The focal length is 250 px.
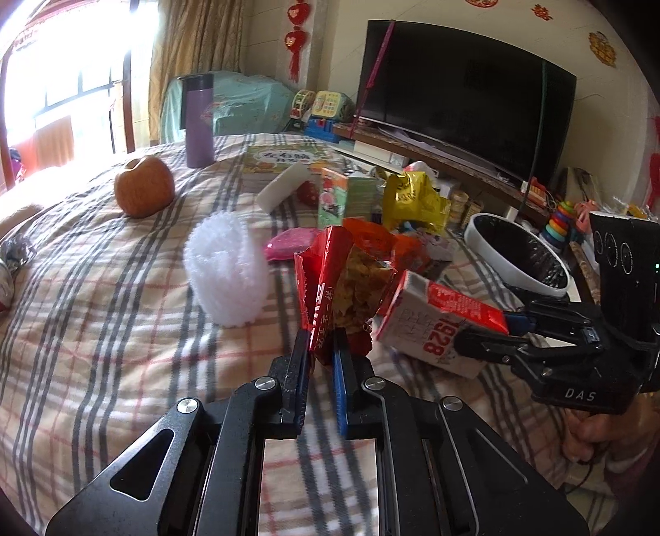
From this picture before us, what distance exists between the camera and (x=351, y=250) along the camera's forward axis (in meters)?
0.120

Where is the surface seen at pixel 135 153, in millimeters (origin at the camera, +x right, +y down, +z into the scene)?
(-506, -326, 519)

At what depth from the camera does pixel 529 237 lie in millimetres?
349

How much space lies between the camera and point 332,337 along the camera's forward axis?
0.370 ft

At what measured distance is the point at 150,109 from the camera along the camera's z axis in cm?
153.8

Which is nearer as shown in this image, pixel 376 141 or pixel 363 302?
pixel 363 302

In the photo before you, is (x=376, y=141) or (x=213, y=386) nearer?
(x=213, y=386)

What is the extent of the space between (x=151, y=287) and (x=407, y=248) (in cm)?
22.4

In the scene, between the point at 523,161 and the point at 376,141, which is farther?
the point at 376,141

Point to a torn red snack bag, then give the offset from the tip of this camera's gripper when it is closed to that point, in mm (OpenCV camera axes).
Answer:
(330,285), offset (6, -29, -20)

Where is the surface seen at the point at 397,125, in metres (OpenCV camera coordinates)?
(0.472, -0.865, 1.284)

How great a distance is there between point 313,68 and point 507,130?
146.6 centimetres

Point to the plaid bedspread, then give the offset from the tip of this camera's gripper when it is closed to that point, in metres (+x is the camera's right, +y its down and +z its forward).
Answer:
(103, 313), offset (-0.189, 0.003, 0.033)

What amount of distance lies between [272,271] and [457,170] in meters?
1.144

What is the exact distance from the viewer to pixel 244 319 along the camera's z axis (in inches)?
6.85

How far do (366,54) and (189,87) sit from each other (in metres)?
1.342

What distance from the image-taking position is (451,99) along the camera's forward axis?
984 millimetres

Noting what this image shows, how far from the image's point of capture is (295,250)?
0.239 m

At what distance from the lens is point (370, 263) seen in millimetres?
125
